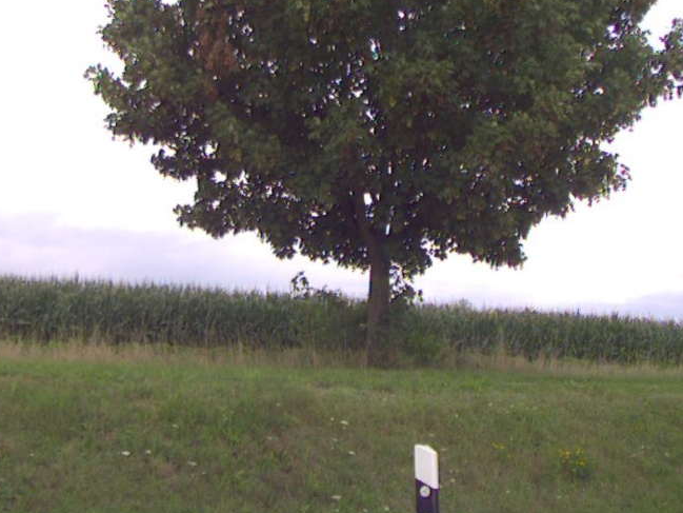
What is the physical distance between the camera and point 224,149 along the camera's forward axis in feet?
52.5

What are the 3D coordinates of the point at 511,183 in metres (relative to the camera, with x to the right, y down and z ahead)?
(2.74, -1.12, 17.51)

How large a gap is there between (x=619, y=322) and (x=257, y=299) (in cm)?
1196

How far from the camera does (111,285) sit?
89.5 ft

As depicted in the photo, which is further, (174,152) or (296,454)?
(174,152)

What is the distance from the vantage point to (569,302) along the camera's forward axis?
115 feet

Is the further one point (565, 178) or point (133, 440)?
point (565, 178)

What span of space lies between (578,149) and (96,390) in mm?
11166

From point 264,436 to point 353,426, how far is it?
88 centimetres

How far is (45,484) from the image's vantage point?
23.7ft

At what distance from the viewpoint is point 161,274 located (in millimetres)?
28264

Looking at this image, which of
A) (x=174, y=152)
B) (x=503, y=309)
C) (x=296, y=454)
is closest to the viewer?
(x=296, y=454)

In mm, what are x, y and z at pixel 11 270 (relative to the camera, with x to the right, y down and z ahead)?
(-9025, 338, 27947)

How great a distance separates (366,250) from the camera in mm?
18773

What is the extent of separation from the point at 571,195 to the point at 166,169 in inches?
270

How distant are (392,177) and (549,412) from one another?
6780 millimetres

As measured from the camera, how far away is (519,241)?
1976cm

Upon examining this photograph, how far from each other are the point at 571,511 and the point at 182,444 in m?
3.38

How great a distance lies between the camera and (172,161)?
18565mm

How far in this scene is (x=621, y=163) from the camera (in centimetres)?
1657

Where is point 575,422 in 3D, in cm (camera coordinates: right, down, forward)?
(228, 157, 1035)

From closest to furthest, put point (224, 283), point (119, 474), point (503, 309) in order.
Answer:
1. point (119, 474)
2. point (224, 283)
3. point (503, 309)
